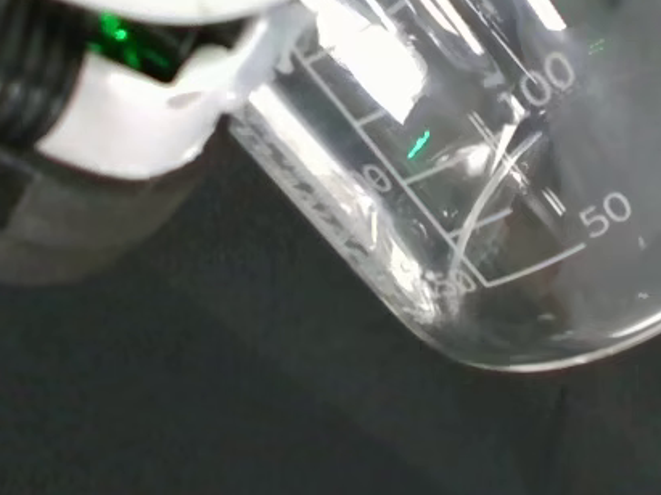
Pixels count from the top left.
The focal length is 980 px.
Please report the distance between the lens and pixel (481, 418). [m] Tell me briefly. The camera sees pixel (481, 418) at a depth of 0.333 m.
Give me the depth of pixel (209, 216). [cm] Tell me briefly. The camera sees pixel (209, 216) at a depth of 27.3 cm.
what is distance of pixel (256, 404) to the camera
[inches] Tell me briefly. Pixel (256, 404) has a depth from the camera of 10.8 in.
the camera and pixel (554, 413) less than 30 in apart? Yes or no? Yes.
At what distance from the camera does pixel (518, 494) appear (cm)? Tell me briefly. Pixel (518, 494) has a depth from the camera of 33.9 cm.
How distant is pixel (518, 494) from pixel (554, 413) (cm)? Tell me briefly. Straight-line distance, pixel (554, 413) to pixel (518, 494): 3.5 cm.
